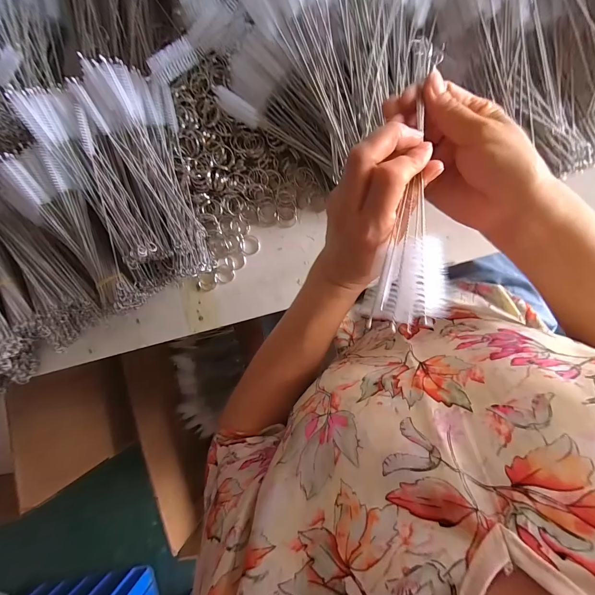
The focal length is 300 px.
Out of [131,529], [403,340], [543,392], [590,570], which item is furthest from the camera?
[131,529]

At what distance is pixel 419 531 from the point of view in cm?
13.8

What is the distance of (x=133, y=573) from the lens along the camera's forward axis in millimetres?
1072

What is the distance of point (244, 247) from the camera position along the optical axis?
384mm

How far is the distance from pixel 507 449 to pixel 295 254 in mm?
287

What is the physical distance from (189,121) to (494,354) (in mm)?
376

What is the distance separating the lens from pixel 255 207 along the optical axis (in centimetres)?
38.0

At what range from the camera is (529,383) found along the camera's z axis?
0.540ft

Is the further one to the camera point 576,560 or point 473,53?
point 473,53

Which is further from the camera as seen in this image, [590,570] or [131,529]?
[131,529]

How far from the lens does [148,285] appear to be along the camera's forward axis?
0.388m

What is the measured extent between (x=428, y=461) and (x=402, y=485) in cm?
1.8

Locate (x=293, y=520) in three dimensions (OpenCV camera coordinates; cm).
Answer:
(-0.2, 13.2, 17.6)

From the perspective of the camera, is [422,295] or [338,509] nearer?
[338,509]

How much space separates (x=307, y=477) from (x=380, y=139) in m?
0.218

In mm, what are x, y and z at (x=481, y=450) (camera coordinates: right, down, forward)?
(94, 78, 151)

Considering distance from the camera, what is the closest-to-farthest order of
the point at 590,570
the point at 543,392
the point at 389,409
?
1. the point at 590,570
2. the point at 543,392
3. the point at 389,409

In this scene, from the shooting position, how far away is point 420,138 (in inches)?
7.71

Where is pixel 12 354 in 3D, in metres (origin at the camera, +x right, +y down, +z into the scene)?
(-0.348, 0.069, 0.363)

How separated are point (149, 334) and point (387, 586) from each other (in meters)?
0.383

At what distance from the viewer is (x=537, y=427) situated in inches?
5.77

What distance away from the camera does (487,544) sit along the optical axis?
0.121m

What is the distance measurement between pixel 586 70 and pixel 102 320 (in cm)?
61.2
